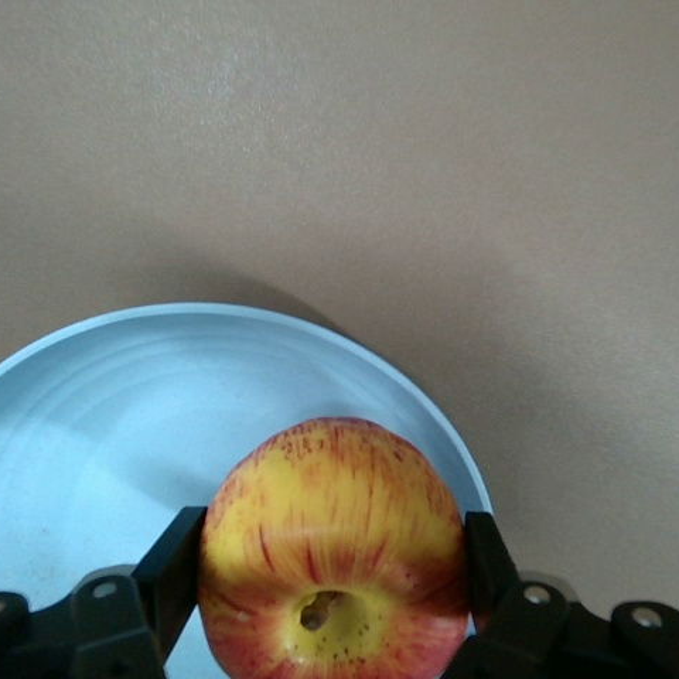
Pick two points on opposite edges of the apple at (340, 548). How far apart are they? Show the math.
Actual size: about 6.7 cm
Edge pixels: (201, 548), (464, 548)
Size in the image = 464 - 201 = 263 px
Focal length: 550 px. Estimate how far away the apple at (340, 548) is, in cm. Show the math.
Depth = focal length * actual size / size in the image = 550 * 6.7 / 263 = 14.0 cm
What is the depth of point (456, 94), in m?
0.180
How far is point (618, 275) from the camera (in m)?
0.198
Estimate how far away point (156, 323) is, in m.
0.171
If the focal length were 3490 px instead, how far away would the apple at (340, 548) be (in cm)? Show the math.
Depth = focal length * actual size / size in the image = 3490 * 6.7 / 263 = 88.9 cm
